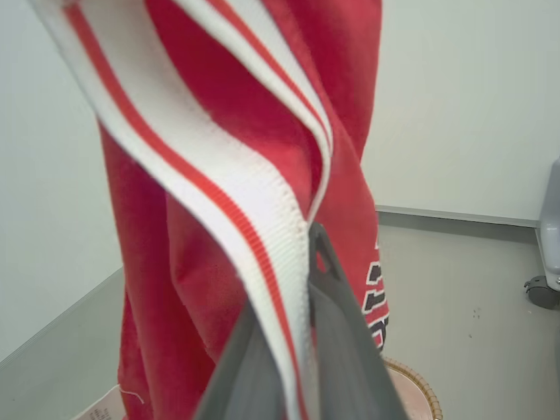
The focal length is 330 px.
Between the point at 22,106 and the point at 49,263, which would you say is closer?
the point at 22,106

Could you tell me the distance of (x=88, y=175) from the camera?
75.1 centimetres

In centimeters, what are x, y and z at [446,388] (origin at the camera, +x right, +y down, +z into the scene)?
(27.3, 29.4, 52.4)

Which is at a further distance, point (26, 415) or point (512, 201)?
point (512, 201)

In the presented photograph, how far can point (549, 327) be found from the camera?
56.9cm

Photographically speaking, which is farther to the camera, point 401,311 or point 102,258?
point 102,258

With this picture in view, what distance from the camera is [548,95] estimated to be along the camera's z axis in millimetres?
583

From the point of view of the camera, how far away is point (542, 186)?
2.187 ft

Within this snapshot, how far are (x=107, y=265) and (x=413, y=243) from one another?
78.5 cm

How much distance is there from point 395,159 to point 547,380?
514 mm

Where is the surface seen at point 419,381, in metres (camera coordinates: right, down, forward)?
(0.174, 0.214, 0.399)

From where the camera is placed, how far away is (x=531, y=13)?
1.754 ft

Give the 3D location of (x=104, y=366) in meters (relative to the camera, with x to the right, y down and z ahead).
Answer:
(-0.364, 0.324, 0.677)

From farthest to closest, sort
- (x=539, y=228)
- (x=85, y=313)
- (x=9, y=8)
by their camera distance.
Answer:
1. (x=85, y=313)
2. (x=539, y=228)
3. (x=9, y=8)

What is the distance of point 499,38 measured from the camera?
57.4 centimetres

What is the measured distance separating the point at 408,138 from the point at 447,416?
553mm

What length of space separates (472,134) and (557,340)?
422 mm

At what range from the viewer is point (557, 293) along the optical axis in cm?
57.6

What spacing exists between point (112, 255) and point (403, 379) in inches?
28.57

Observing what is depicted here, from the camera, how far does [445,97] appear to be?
0.67m

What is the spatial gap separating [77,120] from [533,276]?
1.04 metres

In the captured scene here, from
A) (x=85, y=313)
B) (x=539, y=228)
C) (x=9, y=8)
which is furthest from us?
(x=85, y=313)

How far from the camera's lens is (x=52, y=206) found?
0.70 meters
